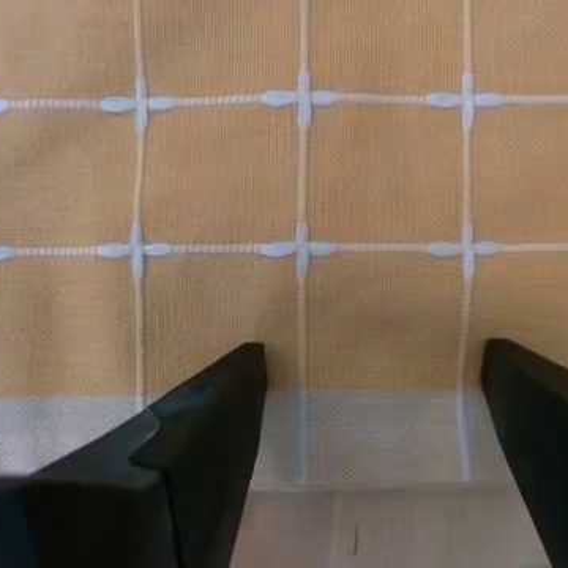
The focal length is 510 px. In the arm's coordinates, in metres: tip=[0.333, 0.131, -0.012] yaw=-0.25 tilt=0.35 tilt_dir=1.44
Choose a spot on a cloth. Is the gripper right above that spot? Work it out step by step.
Cloth: pixel (366, 183)
Where the gripper would land: (376, 372)
Offset right in the picture ≈ -0.003 m
Offset up in the picture ≈ 0.040 m
Picture right, in the arm's axes = (cos(yaw), sin(yaw)) = (cos(-0.25), sin(-0.25)) = (0.969, -0.247)
Picture up, in the arm's axes = (-sin(yaw), cos(yaw)) = (0.247, 0.969)
Move = offset right · picture right + offset up · picture up = -0.003 · (0.969, -0.247) + 0.040 · (0.247, 0.969) = (0.007, 0.040) m
Target = tip + move = (0.333, 0.131) + (0.007, 0.040) = (0.340, 0.171) m
Distance to move = √(0.007² + 0.040²) = 0.041 m
Lined up (within 0.02 m)? 0.041 ≥ 0.02, so no
